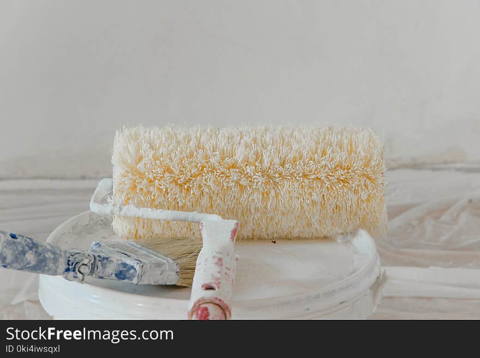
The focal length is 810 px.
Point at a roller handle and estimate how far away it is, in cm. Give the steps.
Pixel: (214, 271)
Edges: (208, 318), (222, 220)
Span in the image = sqrt((222 - 208)^2 + (318 - 220)^2) = 99 px
Actual span: about 7.5 cm
Depth = focal length * actual span / span in the image = 810 * 7.5 / 99 = 61.4 cm
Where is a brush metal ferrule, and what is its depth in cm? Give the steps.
Pixel: (133, 264)
Edges: (92, 251), (178, 274)
Span in the image = sqrt((178 - 92)^2 + (274 - 251)^2) = 89 px
Actual span: about 7.2 cm
Depth = focal length * actual span / span in the image = 810 * 7.2 / 89 = 65.5 cm
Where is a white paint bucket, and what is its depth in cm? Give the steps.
Pixel: (254, 290)
Edges: (41, 282), (382, 279)
Span in the image = sqrt((382 - 41)^2 + (282 - 279)^2) = 341 px
Actual span: about 28.6 cm
Depth = focal length * actual span / span in the image = 810 * 28.6 / 341 = 67.9 cm
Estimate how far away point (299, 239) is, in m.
0.82
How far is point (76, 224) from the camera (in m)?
0.83
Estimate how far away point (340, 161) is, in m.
0.80
